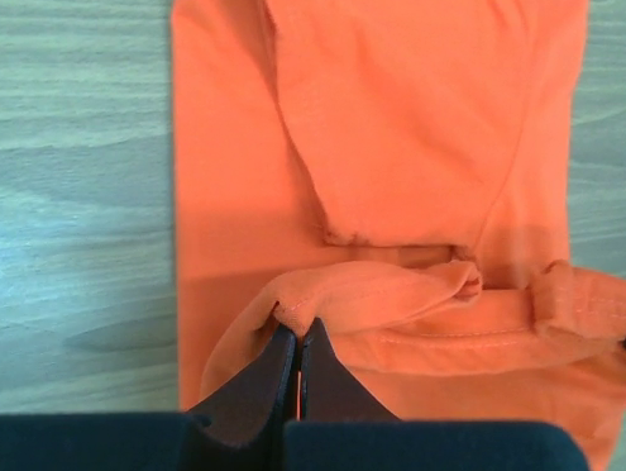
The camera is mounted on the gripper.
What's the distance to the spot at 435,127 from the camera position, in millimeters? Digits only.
240

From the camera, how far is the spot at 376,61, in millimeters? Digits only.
235

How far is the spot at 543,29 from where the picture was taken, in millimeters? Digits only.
269

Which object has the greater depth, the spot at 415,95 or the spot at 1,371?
spot at 415,95

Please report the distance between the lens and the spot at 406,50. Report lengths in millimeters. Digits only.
240

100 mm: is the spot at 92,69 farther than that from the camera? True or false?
True

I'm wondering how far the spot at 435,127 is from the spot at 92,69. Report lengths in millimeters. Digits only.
154

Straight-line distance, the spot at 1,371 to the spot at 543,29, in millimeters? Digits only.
305

